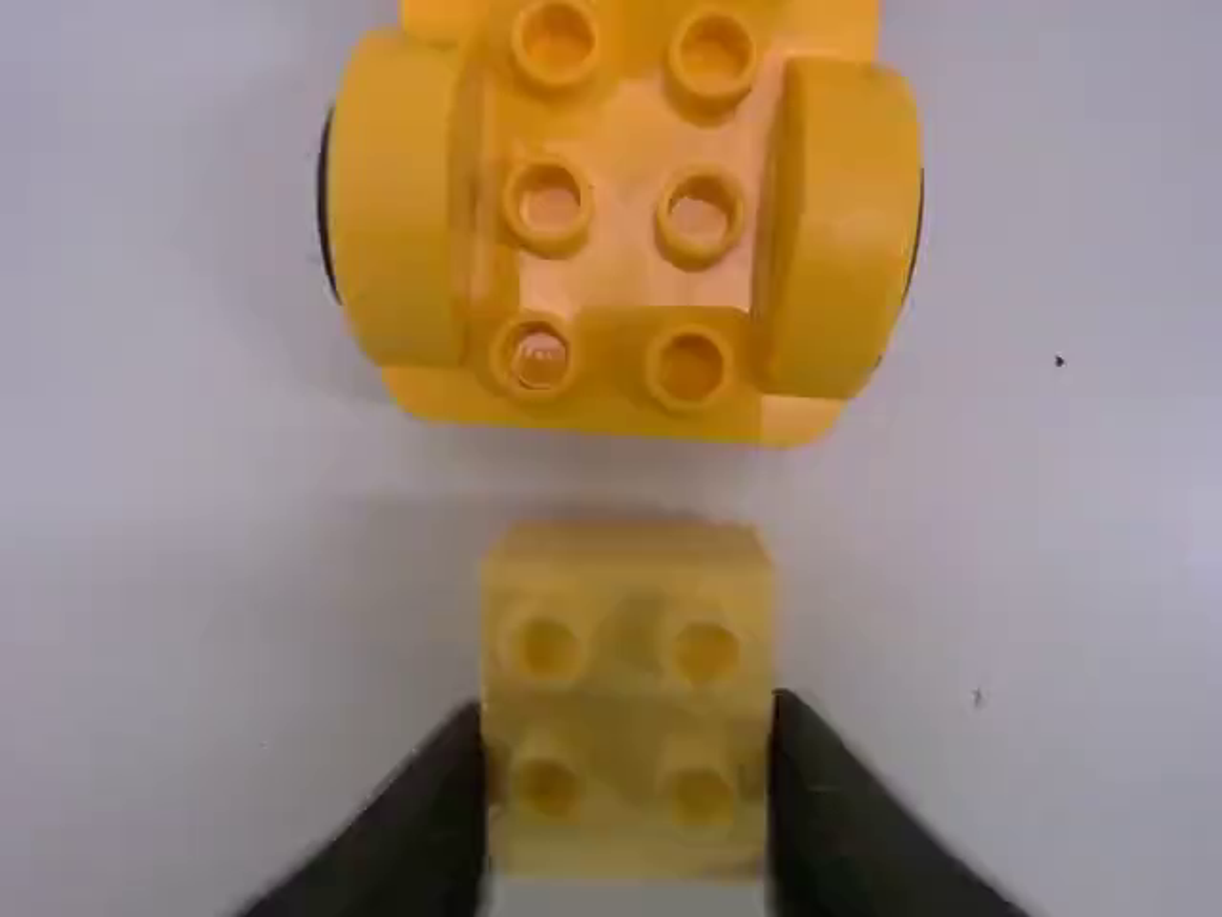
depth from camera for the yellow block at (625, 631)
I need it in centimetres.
7.8 centimetres
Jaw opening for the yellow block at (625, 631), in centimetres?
3.0 centimetres
